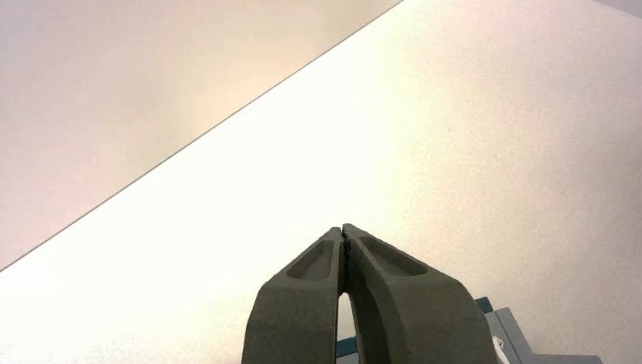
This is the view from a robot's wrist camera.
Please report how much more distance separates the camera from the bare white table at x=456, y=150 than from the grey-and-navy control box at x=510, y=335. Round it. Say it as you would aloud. Seventeen centimetres
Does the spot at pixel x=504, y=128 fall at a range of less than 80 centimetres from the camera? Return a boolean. True
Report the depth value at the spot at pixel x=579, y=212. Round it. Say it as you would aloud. Thirty-four centimetres
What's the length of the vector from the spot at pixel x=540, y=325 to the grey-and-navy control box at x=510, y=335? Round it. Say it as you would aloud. Ten centimetres
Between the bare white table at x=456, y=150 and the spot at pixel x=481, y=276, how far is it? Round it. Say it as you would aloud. Fifteen centimetres
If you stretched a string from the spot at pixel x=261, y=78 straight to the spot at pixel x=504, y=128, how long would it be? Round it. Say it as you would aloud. Thirty-two centimetres
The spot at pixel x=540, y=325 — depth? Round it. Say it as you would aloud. Twenty-nine centimetres
